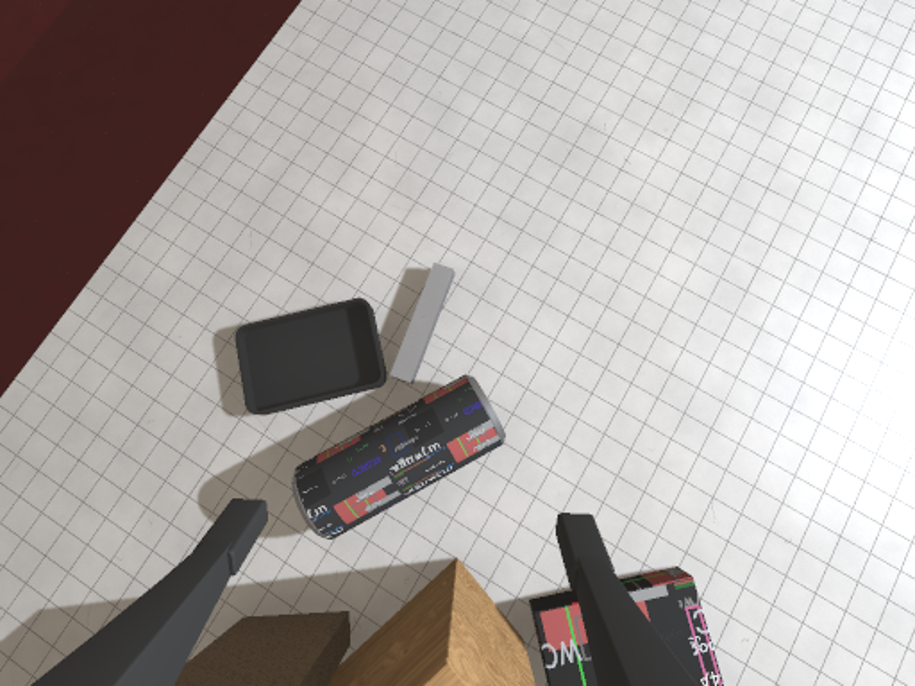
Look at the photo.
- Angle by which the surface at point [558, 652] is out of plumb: 90 degrees
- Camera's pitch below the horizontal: 79 degrees
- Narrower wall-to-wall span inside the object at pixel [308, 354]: 2.5 inches
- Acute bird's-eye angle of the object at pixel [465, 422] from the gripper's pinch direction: 31 degrees
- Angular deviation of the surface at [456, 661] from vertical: 1 degree
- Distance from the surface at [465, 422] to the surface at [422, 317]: 3.6 inches
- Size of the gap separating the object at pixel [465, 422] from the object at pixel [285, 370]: 1.0 inches
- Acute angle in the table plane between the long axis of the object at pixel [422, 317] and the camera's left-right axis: 70 degrees
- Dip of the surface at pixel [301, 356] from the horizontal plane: 0 degrees
